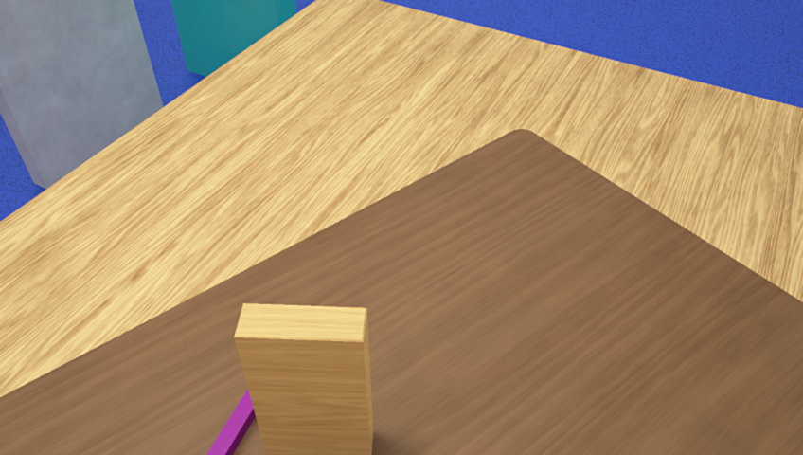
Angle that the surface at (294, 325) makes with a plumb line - 90 degrees
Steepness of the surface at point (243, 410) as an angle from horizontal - 1 degree
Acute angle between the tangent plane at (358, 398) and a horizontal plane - 90 degrees
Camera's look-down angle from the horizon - 44 degrees
